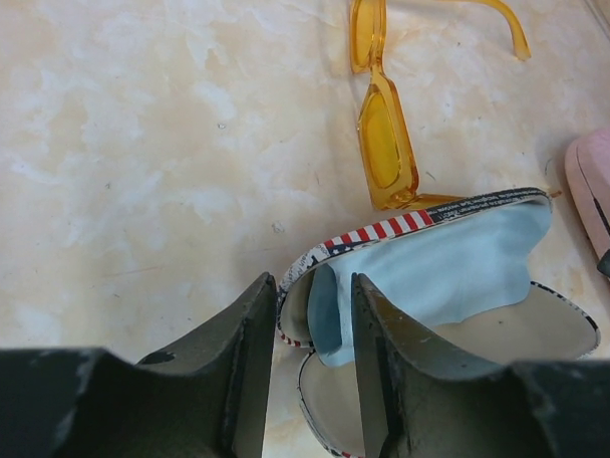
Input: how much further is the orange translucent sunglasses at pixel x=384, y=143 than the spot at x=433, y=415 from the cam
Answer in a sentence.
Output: The extra depth of the orange translucent sunglasses at pixel x=384, y=143 over the spot at x=433, y=415 is 14.9 cm.
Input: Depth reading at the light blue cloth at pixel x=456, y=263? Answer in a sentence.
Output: In this image, the depth of the light blue cloth at pixel x=456, y=263 is roughly 20.1 cm.
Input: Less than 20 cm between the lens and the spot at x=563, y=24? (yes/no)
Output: no
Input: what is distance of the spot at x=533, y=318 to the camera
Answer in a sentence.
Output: Judging by eye, the spot at x=533, y=318 is 21.5 cm from the camera.
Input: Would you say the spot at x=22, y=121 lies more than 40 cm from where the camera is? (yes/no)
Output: no
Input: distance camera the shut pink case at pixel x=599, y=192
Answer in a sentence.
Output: The image puts the shut pink case at pixel x=599, y=192 at a depth of 24.8 cm.
